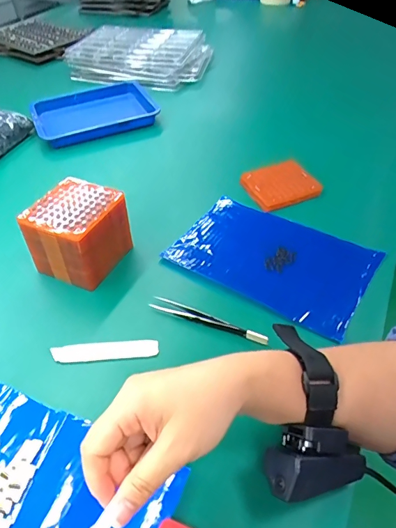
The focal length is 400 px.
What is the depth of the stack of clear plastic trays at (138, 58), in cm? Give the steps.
Endpoints: (64, 53), (211, 61)
Actual size: about 33.5 cm
Size in pixels = sqrt((211 - 64)^2 + (61 - 53)^2) = 147 px
Distance = focal length * actual size / size in pixels = 400 * 33.5 / 147 = 91.2 cm
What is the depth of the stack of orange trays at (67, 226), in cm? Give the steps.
Endpoints: (20, 230), (130, 230)
Actual size: about 12.8 cm
Size in pixels = 130 - 20 = 110 px
Distance = focal length * actual size / size in pixels = 400 * 12.8 / 110 = 46.5 cm
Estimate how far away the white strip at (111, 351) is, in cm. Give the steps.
Endpoints: (51, 355), (158, 347)
Actual size: about 10.6 cm
Size in pixels = sqrt((158 - 51)^2 + (355 - 347)^2) = 107 px
Distance = focal length * actual size / size in pixels = 400 * 10.6 / 107 = 39.6 cm
